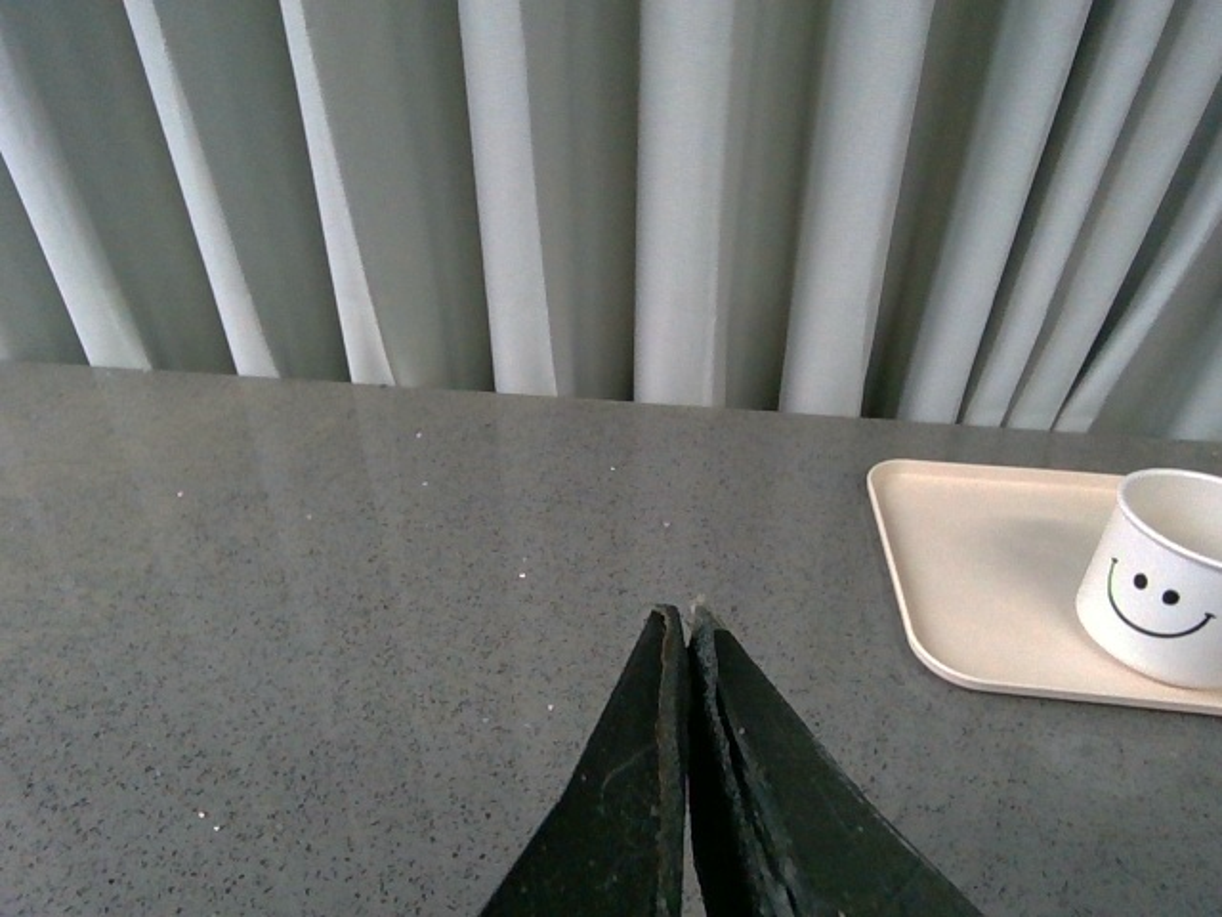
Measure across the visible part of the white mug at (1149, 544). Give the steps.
True size ≈ 11.3 cm
Endpoints: (1149, 470), (1149, 675)
Size in the image = 675 - 470 = 205 px
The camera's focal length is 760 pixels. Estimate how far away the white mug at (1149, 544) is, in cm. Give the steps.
Distance from the camera = focal length · true size / size in the image = 760 · 11.3 / 205 = 41.9 cm
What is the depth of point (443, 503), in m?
0.552
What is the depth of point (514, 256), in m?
0.621
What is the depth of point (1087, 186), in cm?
52.9
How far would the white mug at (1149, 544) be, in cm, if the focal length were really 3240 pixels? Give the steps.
Distance from the camera = focal length · true size / size in the image = 3240 · 11.3 / 205 = 178.6 cm
